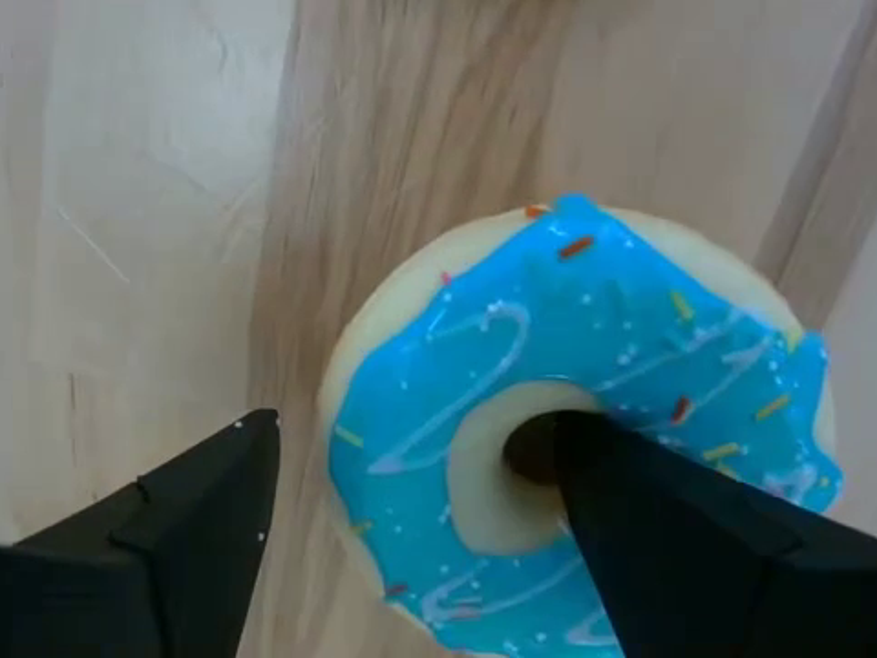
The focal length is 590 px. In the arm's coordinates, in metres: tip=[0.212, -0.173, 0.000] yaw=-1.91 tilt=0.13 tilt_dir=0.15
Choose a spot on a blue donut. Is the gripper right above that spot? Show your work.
Blue donut: at (525, 342)
Spot straight below the gripper: (422, 438)
Offset right in the image ≈ 0.014 m
Offset up in the image ≈ 0.024 m
Image right, in the arm's axes = (cos(yaw), sin(yaw)) = (cos(-1.91), sin(-1.91)) = (-0.333, -0.943)
Image up, in the arm's axes = (-sin(yaw), cos(yaw)) = (0.943, -0.333)
Move = offset right × image right + offset up × image up = 0.014 × (-0.333, -0.943) + 0.024 × (0.943, -0.333) = (0.018, -0.021) m
Target = tip + move = (0.212, -0.173) + (0.018, -0.021) = (0.230, -0.194) m
Distance to move = √(0.018² + (-0.021)²) = 0.028 m
Lined up (within 0.02 m)? 0.028 ≥ 0.02, so no
